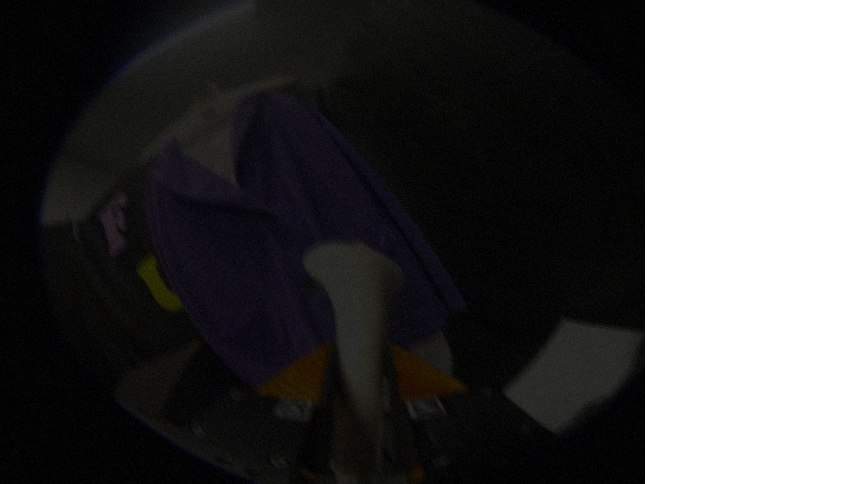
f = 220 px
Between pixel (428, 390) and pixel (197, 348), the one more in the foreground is pixel (428, 390).
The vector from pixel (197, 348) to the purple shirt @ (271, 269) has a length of 304 millimeters.
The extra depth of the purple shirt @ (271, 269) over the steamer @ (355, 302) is 164 millimeters.
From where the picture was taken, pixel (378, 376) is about 107 millimeters away.
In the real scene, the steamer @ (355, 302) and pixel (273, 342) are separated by 229 millimeters, point to point.
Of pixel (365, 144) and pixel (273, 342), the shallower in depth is pixel (273, 342).
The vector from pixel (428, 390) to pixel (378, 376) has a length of 43 millimeters.
